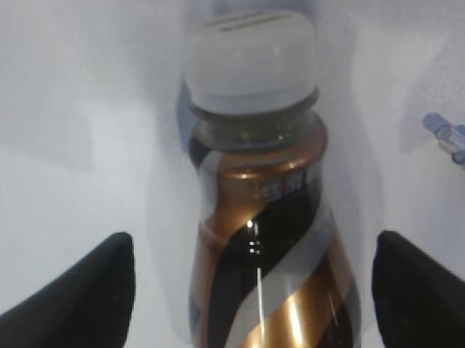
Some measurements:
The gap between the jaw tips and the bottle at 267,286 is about 1 cm.
